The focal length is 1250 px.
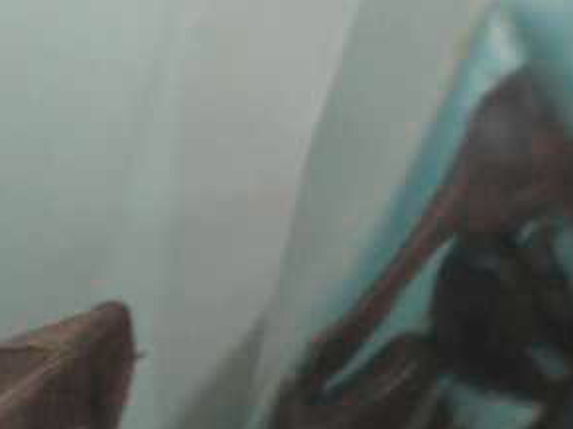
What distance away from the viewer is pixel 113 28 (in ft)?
0.797

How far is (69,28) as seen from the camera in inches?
9.52

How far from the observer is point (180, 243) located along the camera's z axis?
0.700 ft

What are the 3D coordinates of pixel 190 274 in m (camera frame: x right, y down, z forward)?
(-0.016, 0.010, 0.209)

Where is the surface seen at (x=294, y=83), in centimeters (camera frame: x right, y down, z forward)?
(0.2, -2.5, 23.9)

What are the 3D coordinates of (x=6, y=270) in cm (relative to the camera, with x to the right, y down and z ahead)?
(-4.5, 0.9, 20.7)

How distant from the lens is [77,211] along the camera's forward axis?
0.215 meters

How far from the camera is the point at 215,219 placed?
21.7cm

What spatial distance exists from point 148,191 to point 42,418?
102 millimetres

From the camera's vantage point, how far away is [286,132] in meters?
0.231

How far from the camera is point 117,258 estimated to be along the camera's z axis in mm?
210

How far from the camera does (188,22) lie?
24.6cm

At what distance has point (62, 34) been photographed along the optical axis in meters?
0.240

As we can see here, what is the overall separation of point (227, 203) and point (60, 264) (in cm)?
3.1
